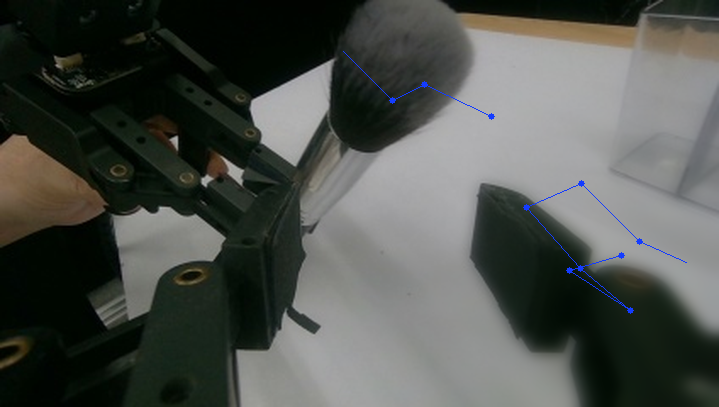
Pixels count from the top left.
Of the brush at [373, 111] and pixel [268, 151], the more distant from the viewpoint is pixel [268, 151].
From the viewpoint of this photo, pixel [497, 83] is 37.2 cm away.
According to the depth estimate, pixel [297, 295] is 23.6 cm from the camera.
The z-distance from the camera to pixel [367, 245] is 25.3 cm.
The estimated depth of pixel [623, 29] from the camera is 43.3 cm.
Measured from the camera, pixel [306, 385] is 19.0 cm away.
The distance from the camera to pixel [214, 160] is 18.9 cm.
